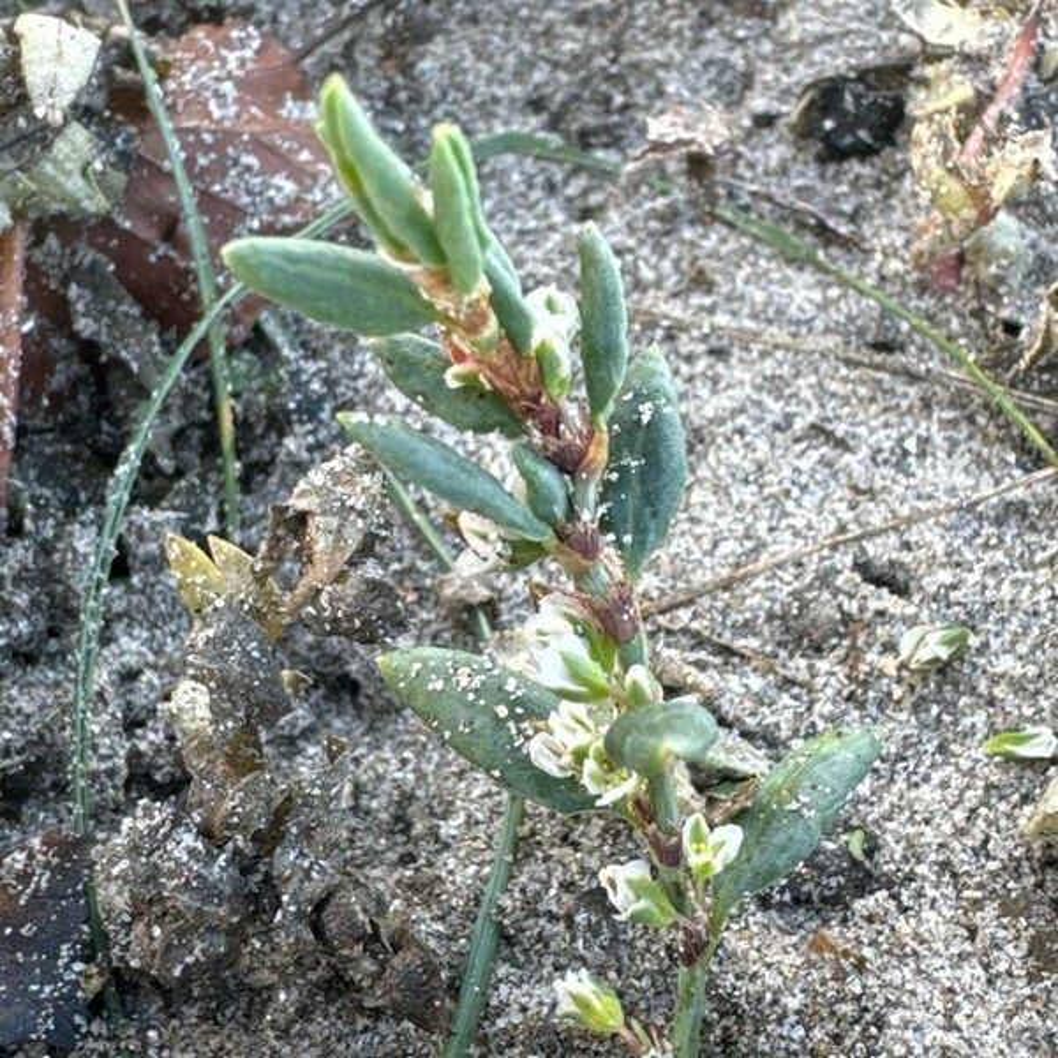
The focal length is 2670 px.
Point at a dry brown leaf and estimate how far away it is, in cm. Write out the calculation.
Location: (221, 163)
Edges: (143, 304), (277, 39)
Span in the image = √((277 − 143)² + (304 − 39)²) = 297 px
Physical span ≈ 2.7 cm
Distance = focal length × physical span / span in the image = 2670 × 2.7 / 297 = 24.3 cm
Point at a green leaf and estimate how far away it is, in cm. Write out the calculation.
Location: (644, 461)
Edges: (633, 577), (653, 346)
Span in the image = √((653 − 633)² + (577 − 346)²) = 232 px
Physical span ≈ 1.6 cm
Distance = focal length × physical span / span in the image = 2670 × 1.6 / 232 = 18.4 cm
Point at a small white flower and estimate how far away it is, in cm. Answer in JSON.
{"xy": [637, 894], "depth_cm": 17.6}
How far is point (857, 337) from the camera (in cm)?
23.6
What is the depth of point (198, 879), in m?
0.19
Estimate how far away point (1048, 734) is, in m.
0.20
